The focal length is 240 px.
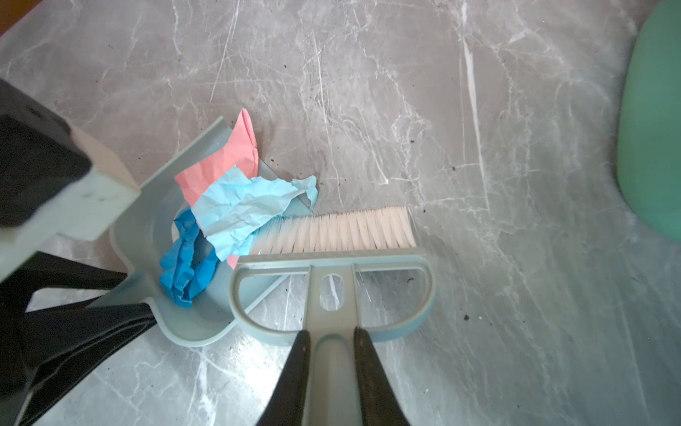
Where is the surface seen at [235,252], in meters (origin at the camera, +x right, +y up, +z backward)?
(-0.063, -0.028, -0.155)

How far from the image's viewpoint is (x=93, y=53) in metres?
0.25

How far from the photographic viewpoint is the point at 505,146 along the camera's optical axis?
0.17 m

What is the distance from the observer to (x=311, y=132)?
0.19 meters

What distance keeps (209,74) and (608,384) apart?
350mm

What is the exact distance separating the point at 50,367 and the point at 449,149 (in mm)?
241

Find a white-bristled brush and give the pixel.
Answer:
[332,229]

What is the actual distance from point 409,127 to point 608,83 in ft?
0.47

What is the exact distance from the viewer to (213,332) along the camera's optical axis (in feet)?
0.49

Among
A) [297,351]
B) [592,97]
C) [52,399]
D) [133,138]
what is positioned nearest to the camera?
[297,351]

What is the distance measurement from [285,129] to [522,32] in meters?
0.20

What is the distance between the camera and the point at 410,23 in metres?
0.21

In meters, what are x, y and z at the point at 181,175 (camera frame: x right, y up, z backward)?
(-0.112, 0.021, -0.177)

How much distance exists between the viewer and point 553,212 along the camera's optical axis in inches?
6.16

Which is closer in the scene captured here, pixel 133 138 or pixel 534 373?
pixel 534 373

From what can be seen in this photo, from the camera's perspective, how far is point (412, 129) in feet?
0.60

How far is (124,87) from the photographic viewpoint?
0.23 meters

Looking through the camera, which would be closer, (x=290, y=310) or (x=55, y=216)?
(x=55, y=216)
